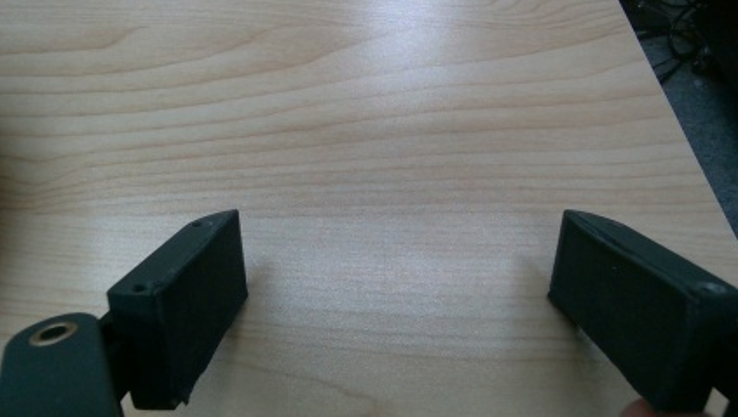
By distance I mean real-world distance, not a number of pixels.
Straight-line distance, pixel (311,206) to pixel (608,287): 0.08 metres.
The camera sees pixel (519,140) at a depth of 0.13 metres.
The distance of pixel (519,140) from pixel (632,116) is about 0.04 metres.
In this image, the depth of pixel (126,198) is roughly 0.11 metres.
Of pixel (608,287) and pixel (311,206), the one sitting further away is pixel (311,206).
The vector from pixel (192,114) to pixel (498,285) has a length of 0.11 metres.
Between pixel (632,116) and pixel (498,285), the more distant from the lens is pixel (632,116).
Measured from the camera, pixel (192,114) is 0.13 metres away.
